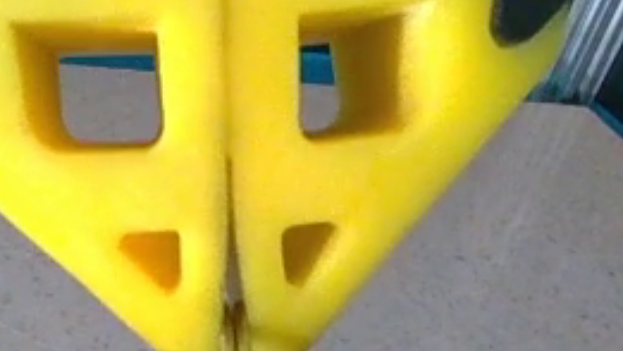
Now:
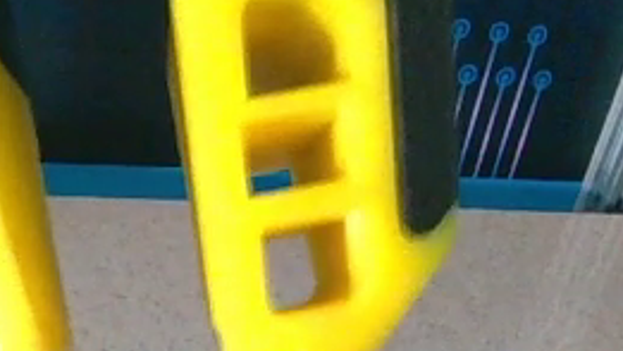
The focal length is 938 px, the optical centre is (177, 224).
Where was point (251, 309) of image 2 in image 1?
moved
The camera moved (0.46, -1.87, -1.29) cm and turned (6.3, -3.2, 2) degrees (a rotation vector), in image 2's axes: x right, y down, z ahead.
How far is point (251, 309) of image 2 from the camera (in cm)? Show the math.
Match in image 1: it moved, so can't triangulate
Depth ≈ 9.7 cm
